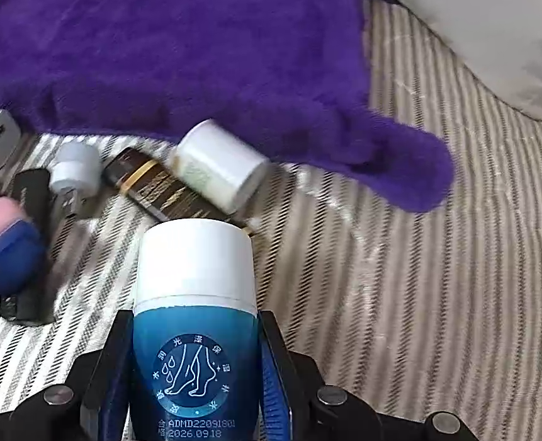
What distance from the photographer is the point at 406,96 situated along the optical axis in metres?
0.219

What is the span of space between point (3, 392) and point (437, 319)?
0.191m

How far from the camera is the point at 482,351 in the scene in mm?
150

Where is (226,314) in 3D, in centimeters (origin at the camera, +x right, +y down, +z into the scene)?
(-1.1, 2.4, 9.6)

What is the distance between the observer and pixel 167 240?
0.105m

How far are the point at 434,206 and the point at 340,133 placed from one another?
0.057 m

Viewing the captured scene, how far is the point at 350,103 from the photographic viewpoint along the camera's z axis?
0.154m

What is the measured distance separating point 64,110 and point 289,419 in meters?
0.175

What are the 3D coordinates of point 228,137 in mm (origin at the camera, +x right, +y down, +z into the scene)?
(-18, -35, 161)

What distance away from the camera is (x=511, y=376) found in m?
0.145

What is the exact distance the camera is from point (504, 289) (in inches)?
6.50

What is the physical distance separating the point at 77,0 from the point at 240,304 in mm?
289

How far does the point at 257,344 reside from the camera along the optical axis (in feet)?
0.334

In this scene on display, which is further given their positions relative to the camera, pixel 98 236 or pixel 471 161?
pixel 471 161

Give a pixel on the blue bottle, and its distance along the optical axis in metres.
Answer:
(195, 349), 0.089 metres

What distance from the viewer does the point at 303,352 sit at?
14.7cm

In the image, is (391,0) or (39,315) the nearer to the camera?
(39,315)

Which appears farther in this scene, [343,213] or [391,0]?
[391,0]
